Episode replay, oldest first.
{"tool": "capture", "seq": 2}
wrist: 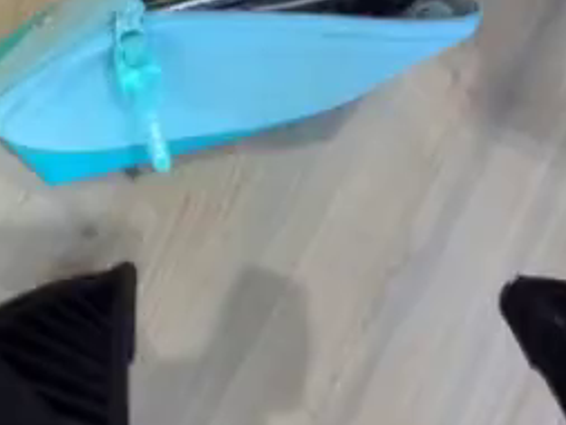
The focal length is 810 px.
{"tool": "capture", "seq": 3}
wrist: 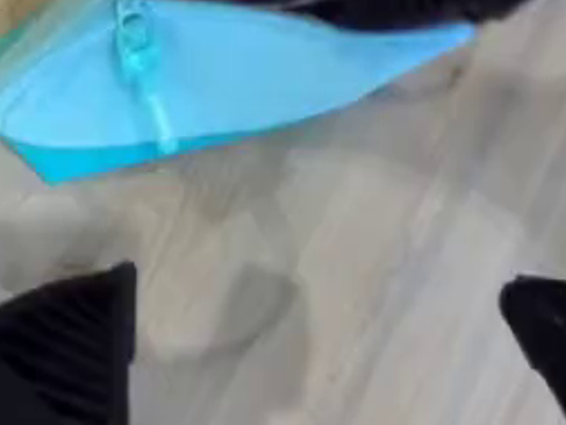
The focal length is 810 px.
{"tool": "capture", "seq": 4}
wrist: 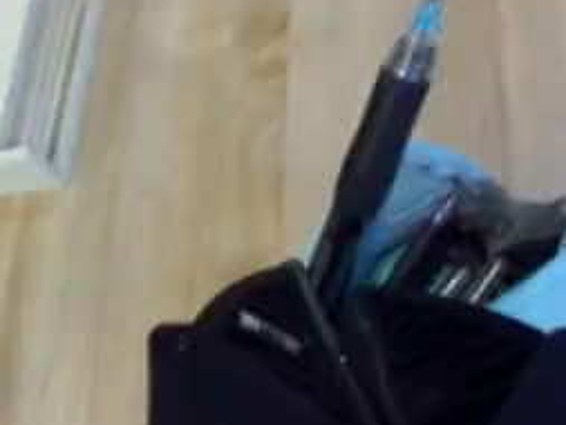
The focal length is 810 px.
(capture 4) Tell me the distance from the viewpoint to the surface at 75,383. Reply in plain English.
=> 542 millimetres, roughly.
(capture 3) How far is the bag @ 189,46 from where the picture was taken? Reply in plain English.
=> That's 349 millimetres.
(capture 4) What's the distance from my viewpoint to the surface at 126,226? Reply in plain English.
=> It's roughly 585 millimetres from the lens.
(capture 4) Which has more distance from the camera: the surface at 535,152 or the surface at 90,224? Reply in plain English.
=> The surface at 90,224, I'd say.
